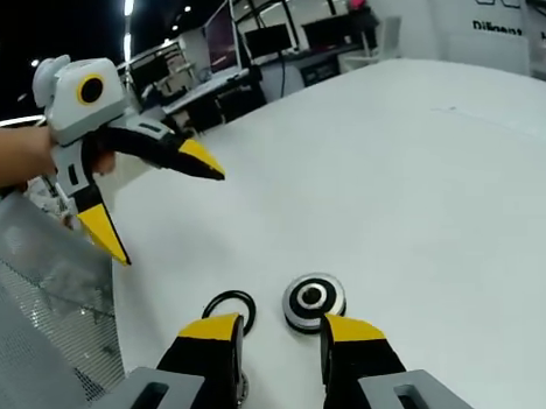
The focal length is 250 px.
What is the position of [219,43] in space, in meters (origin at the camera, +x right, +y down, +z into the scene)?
(-0.179, -0.523, 0.669)

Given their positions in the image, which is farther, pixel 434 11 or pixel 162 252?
pixel 434 11

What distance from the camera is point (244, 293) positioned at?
0.191 metres

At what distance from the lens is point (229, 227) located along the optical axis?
270 millimetres

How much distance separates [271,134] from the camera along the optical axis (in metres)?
0.460

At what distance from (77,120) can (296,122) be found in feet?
1.300

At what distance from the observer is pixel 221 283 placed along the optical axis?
0.210 m

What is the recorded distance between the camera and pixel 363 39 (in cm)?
177.4

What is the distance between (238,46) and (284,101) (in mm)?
207

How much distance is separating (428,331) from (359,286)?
0.063 m

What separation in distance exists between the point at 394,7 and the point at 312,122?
193.8 cm

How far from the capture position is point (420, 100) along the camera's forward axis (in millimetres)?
402

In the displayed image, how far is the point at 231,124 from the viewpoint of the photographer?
0.621m

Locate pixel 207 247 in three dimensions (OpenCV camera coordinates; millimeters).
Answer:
(-71, 47, 256)

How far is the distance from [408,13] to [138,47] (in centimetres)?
461.4

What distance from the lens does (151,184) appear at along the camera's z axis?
46.3cm

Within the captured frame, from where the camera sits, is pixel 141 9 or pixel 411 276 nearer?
pixel 411 276

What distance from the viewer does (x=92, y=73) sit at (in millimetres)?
143

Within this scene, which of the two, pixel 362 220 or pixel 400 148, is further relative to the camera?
pixel 400 148

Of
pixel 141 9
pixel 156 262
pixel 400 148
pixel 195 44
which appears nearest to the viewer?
pixel 156 262

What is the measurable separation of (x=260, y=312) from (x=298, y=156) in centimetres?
23.8

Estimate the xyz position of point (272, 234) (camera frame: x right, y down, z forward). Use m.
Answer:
(-0.001, 0.030, 0.241)

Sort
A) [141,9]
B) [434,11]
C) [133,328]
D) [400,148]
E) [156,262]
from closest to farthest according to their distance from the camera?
[133,328], [156,262], [400,148], [434,11], [141,9]
